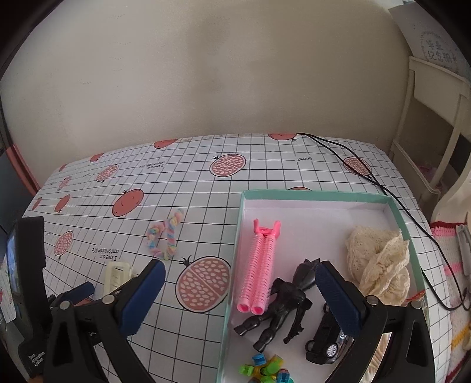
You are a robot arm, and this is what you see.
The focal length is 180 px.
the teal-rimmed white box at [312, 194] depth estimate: 22 cm
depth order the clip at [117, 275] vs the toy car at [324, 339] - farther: the clip
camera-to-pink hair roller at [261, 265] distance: 15 cm
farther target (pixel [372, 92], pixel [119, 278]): pixel [372, 92]
